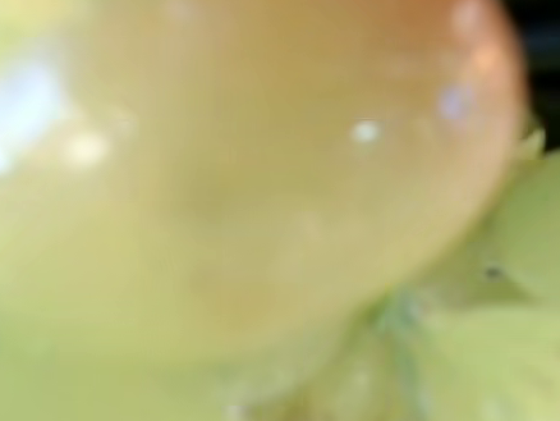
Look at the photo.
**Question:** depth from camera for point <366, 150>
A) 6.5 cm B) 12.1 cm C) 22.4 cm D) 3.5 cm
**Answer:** A)

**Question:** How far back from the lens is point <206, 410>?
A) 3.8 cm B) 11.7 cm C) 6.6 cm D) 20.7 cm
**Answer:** C)

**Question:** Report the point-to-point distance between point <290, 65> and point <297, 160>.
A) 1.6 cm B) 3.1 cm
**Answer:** A)

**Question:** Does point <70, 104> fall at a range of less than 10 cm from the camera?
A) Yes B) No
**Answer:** A)

